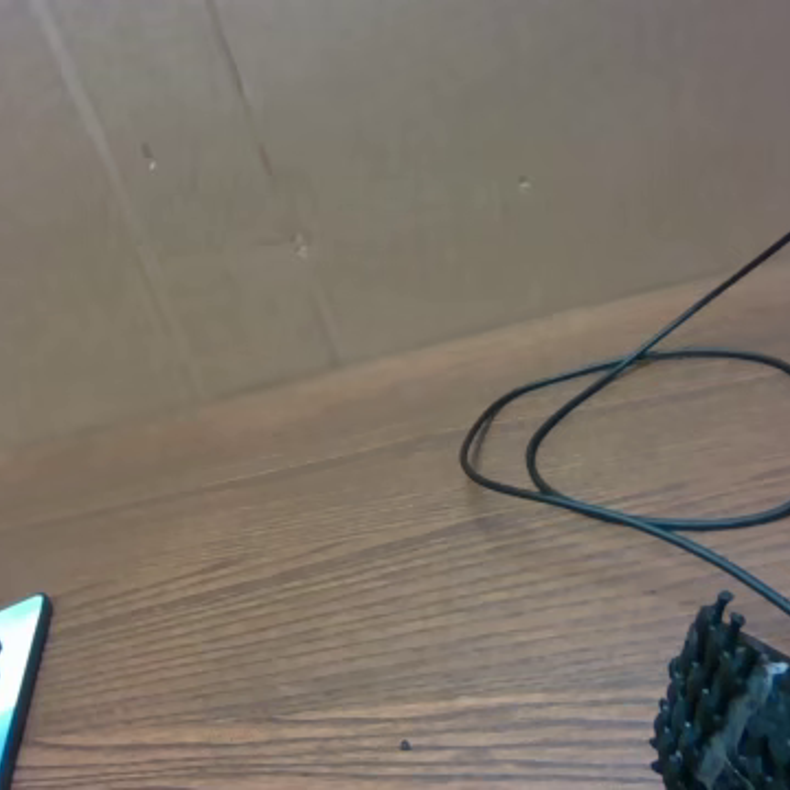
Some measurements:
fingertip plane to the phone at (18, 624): 27 centimetres
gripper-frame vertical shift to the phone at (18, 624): Down: 25 centimetres
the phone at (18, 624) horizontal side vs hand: Left
